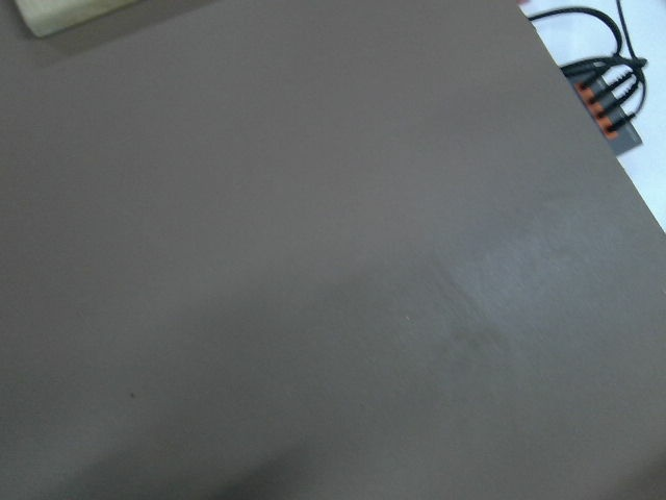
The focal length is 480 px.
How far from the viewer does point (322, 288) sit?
0.291 meters

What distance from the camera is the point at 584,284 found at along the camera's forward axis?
0.312 meters

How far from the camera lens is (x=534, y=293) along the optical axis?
1.007ft

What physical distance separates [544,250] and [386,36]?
17.8 cm

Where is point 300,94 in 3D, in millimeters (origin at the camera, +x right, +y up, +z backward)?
(-22, 100, -312)

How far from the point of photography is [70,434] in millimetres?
260

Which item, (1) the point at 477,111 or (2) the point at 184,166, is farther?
(1) the point at 477,111

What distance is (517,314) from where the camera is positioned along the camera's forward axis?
0.995 feet

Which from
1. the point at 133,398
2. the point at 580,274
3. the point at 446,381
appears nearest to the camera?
the point at 133,398

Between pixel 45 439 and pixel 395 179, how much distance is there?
25.0cm

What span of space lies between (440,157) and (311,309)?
13.0 centimetres

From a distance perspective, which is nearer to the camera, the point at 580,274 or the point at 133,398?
the point at 133,398

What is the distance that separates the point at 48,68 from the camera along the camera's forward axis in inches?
11.62

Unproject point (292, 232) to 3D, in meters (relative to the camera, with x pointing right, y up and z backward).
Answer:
(-0.025, 0.010, -0.295)

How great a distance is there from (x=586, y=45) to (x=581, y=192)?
157mm

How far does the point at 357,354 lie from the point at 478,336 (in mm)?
76

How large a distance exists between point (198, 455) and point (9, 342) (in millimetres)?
122

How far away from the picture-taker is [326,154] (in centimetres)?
30.7

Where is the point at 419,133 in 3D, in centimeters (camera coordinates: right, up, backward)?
(5.6, 7.6, -31.7)

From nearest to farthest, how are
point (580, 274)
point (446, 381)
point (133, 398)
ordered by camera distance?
point (133, 398) → point (446, 381) → point (580, 274)

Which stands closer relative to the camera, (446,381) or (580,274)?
(446,381)

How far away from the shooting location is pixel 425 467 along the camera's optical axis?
0.919 feet

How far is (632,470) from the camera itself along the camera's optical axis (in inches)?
11.59
